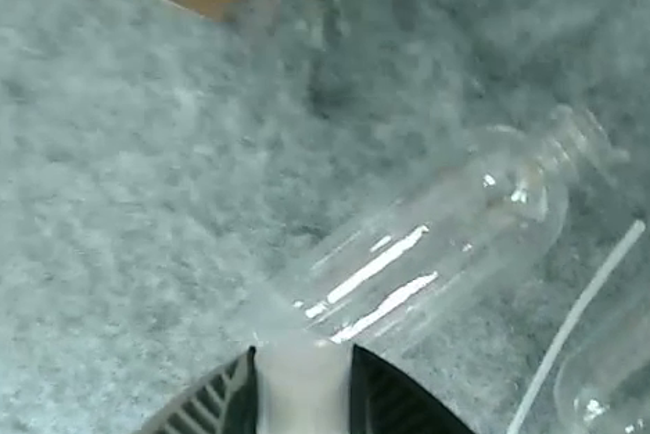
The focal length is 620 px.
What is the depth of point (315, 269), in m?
0.216
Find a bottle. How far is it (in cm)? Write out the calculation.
Pixel: (383, 282)
Endpoints: (310, 332), (605, 137)
Span in pixels = sqrt((605 - 310)^2 + (332 - 137)^2) = 354 px
True span: about 11.4 cm
Depth = focal length * true span / span in pixels = 620 * 11.4 / 354 = 20.0 cm
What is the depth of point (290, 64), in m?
0.201
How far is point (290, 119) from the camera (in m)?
0.206
